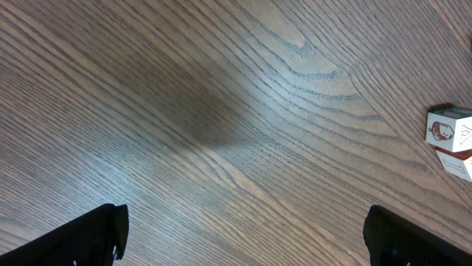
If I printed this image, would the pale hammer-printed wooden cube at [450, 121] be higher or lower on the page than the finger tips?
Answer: higher
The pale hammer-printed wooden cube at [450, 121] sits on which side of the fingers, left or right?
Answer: right
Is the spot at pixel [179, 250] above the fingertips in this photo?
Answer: no
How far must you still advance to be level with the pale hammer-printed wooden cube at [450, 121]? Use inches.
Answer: 4.7
